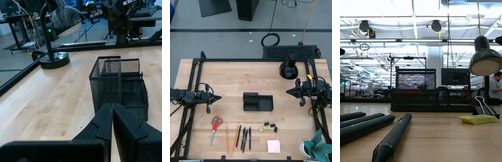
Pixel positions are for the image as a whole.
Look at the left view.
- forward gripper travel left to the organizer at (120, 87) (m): 0.15
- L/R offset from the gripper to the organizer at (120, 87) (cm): right 3
